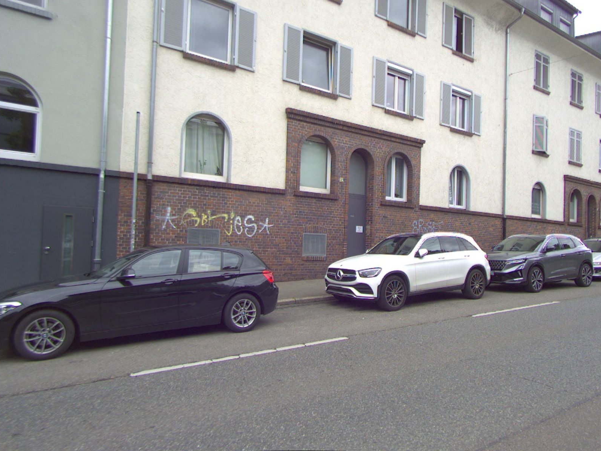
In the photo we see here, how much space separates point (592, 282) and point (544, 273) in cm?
259

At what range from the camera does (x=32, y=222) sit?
806cm

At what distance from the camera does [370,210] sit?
12840 millimetres

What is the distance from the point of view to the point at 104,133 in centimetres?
883

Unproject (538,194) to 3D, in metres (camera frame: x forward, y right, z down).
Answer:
(18.85, 12.20, -1.54)

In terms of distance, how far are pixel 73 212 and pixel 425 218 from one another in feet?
37.9

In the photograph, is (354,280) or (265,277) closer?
(265,277)

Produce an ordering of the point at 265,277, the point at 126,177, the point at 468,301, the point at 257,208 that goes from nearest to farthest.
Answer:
the point at 265,277 < the point at 468,301 < the point at 126,177 < the point at 257,208

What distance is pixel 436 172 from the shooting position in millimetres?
14746

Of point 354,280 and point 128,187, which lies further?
point 128,187

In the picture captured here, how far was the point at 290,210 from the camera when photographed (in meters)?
11.3

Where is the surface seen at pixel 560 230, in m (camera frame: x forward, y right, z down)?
(19.48, 13.80, 0.24)

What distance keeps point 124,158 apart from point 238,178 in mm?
2944

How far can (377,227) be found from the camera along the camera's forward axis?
13.1 metres

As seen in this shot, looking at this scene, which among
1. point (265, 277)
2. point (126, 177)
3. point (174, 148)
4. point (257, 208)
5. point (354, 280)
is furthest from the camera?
point (257, 208)

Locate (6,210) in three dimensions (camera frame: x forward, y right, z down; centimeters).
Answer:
(788, -621, -31)

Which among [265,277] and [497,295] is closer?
[265,277]

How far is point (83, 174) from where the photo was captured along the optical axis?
8.62m

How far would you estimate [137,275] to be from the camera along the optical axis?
6762 mm

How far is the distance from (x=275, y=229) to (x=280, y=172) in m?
1.68

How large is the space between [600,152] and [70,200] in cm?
2774

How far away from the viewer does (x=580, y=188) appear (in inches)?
809

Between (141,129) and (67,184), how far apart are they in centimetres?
210
